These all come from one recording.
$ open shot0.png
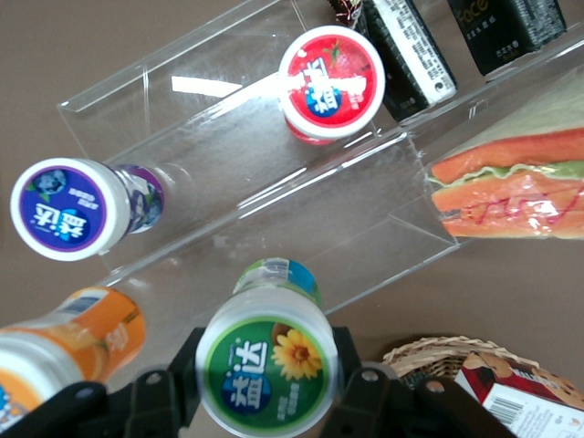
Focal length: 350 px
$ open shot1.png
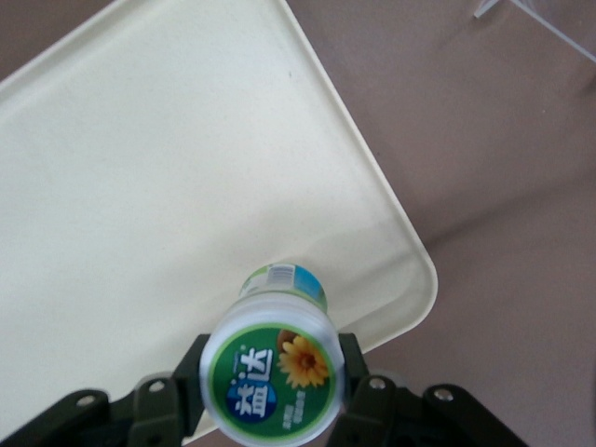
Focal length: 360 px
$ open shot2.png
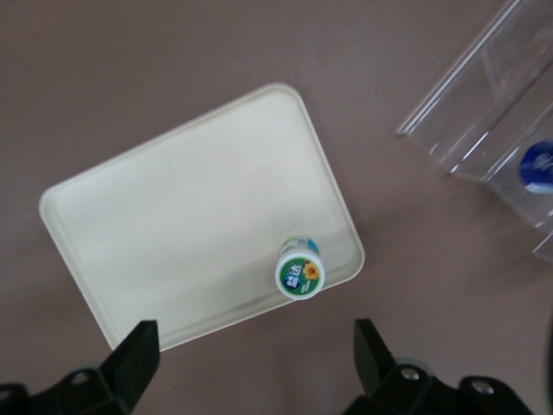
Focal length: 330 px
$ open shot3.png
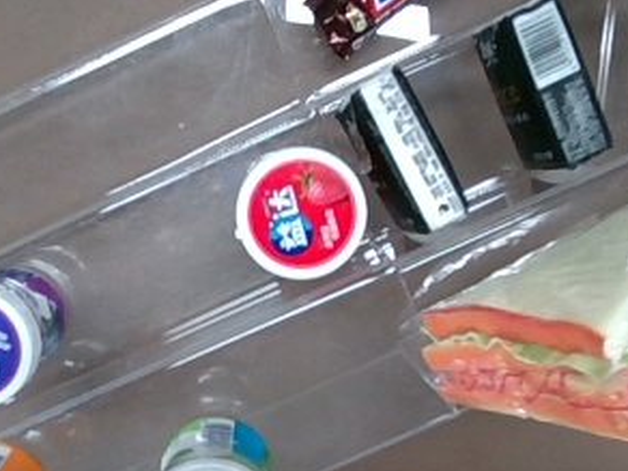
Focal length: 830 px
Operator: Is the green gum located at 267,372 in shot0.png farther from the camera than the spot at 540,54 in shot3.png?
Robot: no
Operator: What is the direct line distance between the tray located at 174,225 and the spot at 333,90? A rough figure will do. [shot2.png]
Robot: 27 centimeters
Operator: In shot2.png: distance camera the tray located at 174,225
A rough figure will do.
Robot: 45 centimeters
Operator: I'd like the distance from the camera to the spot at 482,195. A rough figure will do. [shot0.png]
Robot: 17 centimeters
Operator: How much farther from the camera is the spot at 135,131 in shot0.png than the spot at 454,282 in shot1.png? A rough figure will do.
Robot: 10 centimeters
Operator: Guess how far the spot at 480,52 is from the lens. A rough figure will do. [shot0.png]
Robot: 24 centimeters
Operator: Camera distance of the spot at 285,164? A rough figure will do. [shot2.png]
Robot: 43 centimeters
